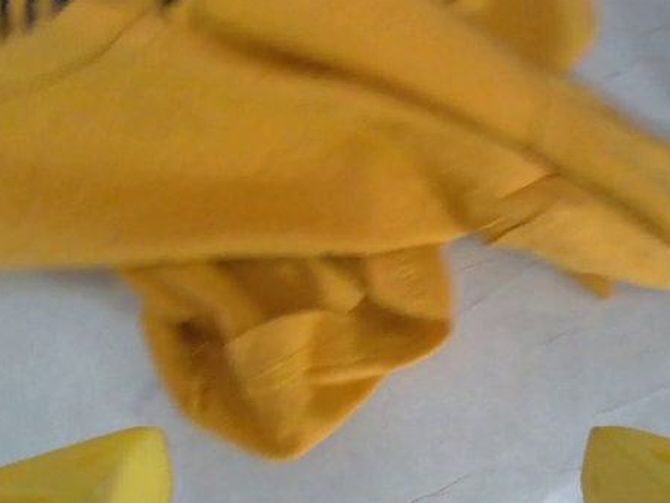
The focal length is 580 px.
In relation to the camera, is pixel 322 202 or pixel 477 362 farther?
pixel 477 362

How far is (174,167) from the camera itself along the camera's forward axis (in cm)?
21.0

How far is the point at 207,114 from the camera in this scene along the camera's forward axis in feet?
0.668

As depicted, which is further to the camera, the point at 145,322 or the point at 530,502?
the point at 530,502

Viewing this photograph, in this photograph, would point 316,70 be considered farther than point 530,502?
No

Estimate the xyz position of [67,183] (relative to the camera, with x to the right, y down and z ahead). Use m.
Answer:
(-0.094, -0.024, 0.210)

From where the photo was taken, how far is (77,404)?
0.733ft

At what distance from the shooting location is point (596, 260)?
232 millimetres

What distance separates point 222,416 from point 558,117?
0.166m

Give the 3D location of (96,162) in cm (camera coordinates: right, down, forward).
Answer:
(-8.4, -3.1, 20.8)

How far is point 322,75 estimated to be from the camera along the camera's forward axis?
0.202m

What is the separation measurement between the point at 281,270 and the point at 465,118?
90mm

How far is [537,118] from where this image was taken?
215 mm

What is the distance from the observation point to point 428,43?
19.9 cm

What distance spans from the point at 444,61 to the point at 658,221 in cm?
11.7

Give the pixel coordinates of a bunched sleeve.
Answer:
(292, 356)

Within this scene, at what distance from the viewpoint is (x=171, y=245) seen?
0.685 feet

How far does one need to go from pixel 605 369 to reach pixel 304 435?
0.144m
